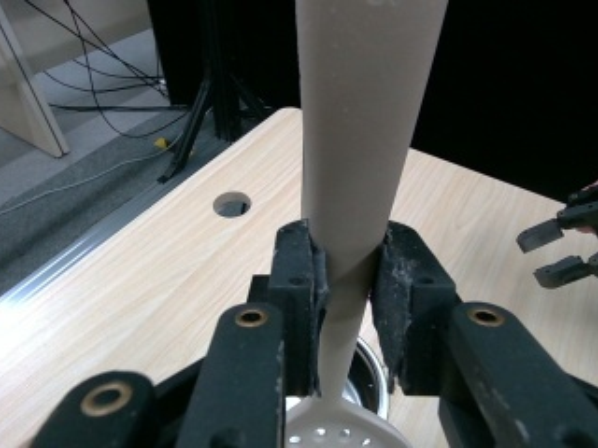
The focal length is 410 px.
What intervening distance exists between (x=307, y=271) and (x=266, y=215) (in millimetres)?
438

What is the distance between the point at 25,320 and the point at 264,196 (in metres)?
0.294

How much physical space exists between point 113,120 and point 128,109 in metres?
0.095

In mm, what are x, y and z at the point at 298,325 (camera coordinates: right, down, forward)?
(0, 20, 78)

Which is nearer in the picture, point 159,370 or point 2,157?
point 159,370

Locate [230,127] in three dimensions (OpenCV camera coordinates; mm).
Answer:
(-253, -361, 1528)

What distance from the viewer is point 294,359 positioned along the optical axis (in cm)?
8.0

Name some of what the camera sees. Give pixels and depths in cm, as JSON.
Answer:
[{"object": "spoon handle", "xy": [363, 140], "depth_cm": 7.2}]

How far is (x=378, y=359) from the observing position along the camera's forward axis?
1.254 ft

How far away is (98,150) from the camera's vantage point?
1563mm

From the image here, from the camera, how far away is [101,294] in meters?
0.429

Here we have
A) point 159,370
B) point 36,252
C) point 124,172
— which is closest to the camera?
point 159,370

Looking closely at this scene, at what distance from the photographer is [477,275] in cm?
45.9

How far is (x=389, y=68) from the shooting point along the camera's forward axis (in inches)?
2.46

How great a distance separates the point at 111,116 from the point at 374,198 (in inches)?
74.09

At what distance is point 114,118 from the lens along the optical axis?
1.710 metres

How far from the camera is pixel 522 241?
0.393 meters

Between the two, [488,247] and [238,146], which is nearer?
[488,247]
